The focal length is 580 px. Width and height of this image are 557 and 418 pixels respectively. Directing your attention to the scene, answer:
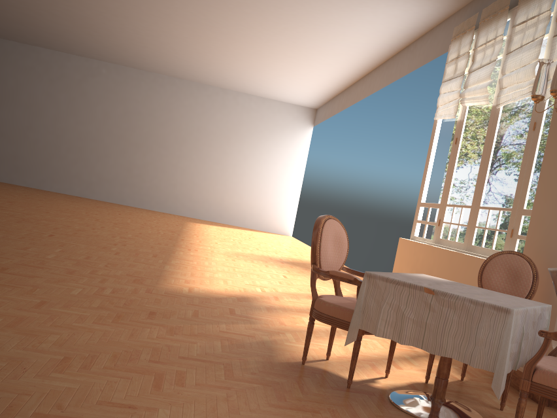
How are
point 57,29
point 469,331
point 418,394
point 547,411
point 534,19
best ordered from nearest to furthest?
1. point 469,331
2. point 418,394
3. point 547,411
4. point 534,19
5. point 57,29

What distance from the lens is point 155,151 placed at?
17368 millimetres

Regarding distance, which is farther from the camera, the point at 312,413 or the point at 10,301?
the point at 10,301

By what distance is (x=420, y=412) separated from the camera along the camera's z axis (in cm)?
296

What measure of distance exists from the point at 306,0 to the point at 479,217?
4572mm

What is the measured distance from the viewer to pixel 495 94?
618 cm

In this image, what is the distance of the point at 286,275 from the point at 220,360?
4535mm

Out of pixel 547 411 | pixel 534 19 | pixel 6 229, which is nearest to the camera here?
pixel 547 411

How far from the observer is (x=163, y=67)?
16115mm

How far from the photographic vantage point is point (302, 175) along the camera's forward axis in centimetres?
1796

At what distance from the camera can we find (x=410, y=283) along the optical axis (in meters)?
2.89

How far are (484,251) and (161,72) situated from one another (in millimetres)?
13209

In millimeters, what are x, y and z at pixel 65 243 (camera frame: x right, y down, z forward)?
(-2486, 407, 6807)

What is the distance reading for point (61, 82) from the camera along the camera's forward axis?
1697 centimetres

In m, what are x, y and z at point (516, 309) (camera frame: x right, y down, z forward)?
(1.08, 0.46, 2.61)

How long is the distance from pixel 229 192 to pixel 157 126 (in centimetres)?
289

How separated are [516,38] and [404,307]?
4.15 m

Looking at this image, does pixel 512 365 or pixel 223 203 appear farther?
pixel 223 203

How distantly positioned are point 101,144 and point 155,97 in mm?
2094

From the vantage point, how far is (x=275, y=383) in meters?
3.05

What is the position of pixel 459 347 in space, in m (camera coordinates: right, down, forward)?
(0.86, 0.65, 2.70)

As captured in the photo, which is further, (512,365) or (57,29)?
(57,29)

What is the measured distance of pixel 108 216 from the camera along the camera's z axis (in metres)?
12.1
